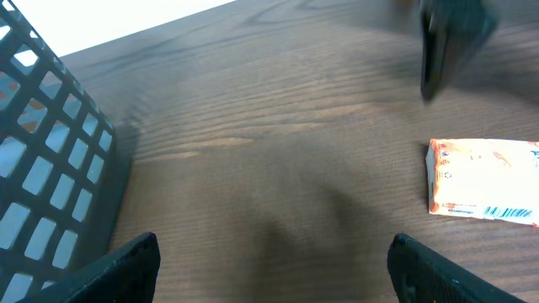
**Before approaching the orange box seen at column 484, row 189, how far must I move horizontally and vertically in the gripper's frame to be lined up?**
Right by 0.139 m, then down by 0.027 m

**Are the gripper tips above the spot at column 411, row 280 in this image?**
Yes

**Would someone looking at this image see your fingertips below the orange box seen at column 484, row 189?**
Yes

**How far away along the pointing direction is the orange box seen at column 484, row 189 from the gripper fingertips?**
0.076 m

